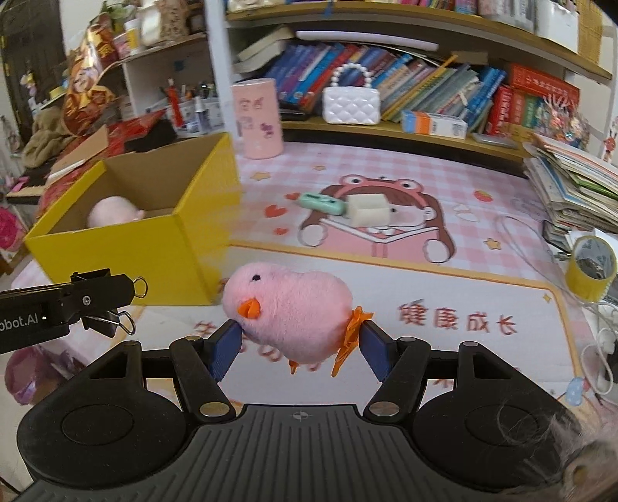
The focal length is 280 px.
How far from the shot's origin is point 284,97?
64.9 centimetres

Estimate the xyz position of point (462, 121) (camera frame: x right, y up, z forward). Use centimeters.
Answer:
(36.3, 29.8, 51.3)

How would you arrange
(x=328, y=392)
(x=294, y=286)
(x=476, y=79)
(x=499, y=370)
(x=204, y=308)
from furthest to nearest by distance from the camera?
1. (x=476, y=79)
2. (x=204, y=308)
3. (x=328, y=392)
4. (x=294, y=286)
5. (x=499, y=370)

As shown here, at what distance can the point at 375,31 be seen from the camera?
0.499m

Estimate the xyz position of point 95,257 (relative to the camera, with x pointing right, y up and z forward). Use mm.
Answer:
(-209, -1, 245)

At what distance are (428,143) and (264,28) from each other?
0.499 meters

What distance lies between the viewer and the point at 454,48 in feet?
1.562

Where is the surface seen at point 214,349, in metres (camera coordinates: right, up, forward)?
(-0.030, -0.034, 0.098)

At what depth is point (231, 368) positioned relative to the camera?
0.242 m

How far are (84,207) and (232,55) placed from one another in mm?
487

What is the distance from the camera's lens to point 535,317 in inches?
9.51

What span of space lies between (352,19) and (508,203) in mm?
521

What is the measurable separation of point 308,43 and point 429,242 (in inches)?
21.53

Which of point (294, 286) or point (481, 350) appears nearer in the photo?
point (481, 350)

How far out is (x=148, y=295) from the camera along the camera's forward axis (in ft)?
0.934

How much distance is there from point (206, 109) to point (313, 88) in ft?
1.114

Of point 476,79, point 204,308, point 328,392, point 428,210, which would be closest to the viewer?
point 328,392

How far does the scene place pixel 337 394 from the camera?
8.61 inches

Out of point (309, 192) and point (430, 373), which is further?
point (309, 192)

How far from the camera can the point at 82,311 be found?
13.5 cm

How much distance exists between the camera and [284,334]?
0.126 meters

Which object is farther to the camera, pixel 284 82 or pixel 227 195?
pixel 284 82

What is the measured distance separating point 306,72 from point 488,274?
586 mm
